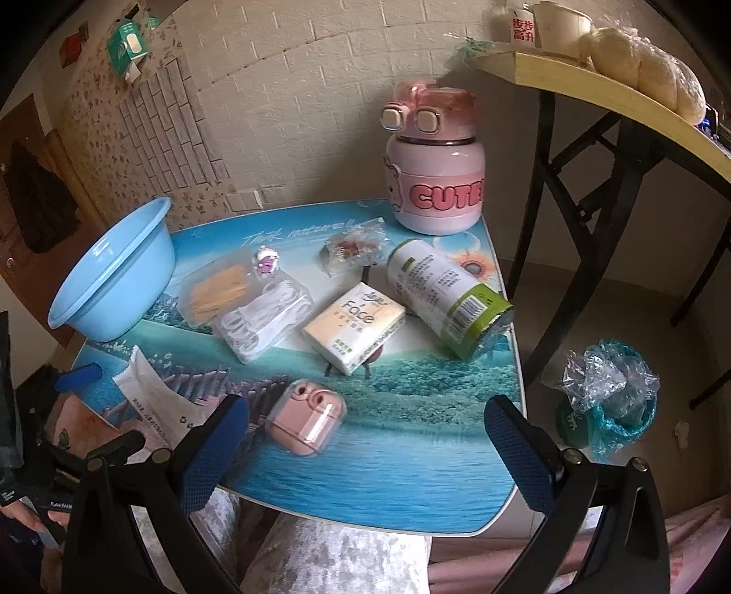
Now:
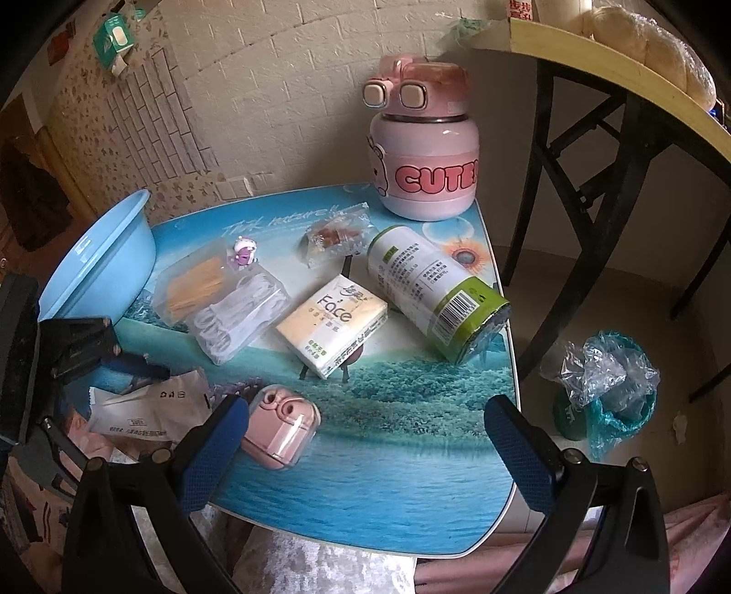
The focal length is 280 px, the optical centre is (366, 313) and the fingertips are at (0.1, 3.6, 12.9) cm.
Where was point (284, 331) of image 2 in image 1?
[312, 332]
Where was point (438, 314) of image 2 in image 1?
[451, 316]
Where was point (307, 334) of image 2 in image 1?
[334, 334]
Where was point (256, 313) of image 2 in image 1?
[282, 316]
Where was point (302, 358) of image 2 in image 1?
[328, 356]
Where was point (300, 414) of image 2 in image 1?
[329, 403]
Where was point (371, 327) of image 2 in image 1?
[390, 329]
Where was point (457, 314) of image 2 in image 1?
[468, 315]
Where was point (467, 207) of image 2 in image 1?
[474, 222]
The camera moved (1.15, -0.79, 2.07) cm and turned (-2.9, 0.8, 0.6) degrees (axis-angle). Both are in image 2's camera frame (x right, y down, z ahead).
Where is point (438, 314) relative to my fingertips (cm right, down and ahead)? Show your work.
Same point in image 1: (451, 316)
Lens distortion: small
Corrected for the turn = (451, 316) rotated by (2.9, -0.8, -0.6) degrees = (447, 301)
Parallax in y = 301 − 314 = -13 px
Pixels from centre = 301 − 313 = -12 px
Depth = (focal length × move down − pixels from centre × move ahead) / parallax = (280 × (-0.79) − (-12) × 2.07) / (-13) = (-221.2 − (-24.84)) / (-13) = -196.36 / (-13) = 15.1 cm
Right of the camera = (x − centre x) × depth / focal length = (438 − 366) × 15.1 / 280 = 3.9 cm
Down from the camera = (y − centre y) × depth / focal length = (314 − 313) × 15.1 / 280 = 0.1 cm
From the fingertips = (right, down, depth) − fingertips = (3.9, 0.1, 15.1) − (0.1, 3.6, 12.9) = (3.8, -3.5, 2.2) cm
If I closed now, would that point be between the fingertips? no
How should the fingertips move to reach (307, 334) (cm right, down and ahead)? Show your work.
Same point in image 1: (334, 334)
Lens distortion: small
Corrected for the turn = (334, 334) rotated by (2.9, -0.8, -0.6) degrees = (330, 320)
Parallax in x = 330 − 307 = 23 px
Pixels from centre = 330 − 366 = -36 px
Depth = (focal length × move right − pixels from centre × move ahead) / parallax = (280 × 1.15 − (-36) × 2.07) / 23 = (322 − (-74.52)) / 23 = 396.52 / 23 = 17.2 cm
Right of the camera = (x − centre x) × depth / focal length = (307 − 366) × 17.2 / 280 = -3.6 cm
Down from the camera = (y − centre y) × depth / focal length = (334 − 313) × 17.2 / 280 = 1.3 cm
From the fingertips = (right, down, depth) − fingertips = (-3.6, 1.3, 17.2) − (0.1, 3.6, 12.9) = (-3.7, -2.3, 4.3) cm
If I closed now, would that point be between the fingertips? no
